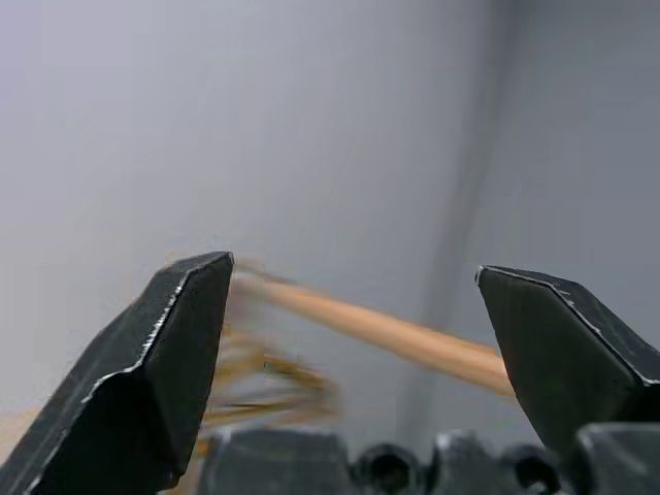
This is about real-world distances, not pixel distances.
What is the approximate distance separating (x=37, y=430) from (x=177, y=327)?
0.02 metres

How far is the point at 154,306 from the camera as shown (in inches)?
2.69

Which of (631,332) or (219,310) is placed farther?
(219,310)

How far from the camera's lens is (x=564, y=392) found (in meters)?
0.07

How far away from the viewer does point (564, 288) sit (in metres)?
0.07

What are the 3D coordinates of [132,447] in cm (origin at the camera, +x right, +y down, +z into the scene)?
(-2.9, 3.0, 6.1)

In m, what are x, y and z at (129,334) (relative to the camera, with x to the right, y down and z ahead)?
(-0.030, 0.014, 0.063)

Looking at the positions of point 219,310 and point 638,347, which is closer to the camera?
point 638,347

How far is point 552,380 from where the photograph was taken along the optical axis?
2.96 inches

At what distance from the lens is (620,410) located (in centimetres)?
6.1

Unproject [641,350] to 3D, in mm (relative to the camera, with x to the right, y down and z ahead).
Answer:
(49, 16, 62)

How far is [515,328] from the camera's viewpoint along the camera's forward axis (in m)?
0.09

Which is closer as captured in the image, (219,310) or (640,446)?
(640,446)

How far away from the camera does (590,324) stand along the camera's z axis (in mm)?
67

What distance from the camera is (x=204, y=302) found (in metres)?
0.08

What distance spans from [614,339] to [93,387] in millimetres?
78

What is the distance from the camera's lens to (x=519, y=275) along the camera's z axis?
8.7cm

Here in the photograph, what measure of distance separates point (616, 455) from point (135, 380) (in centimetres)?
6.6
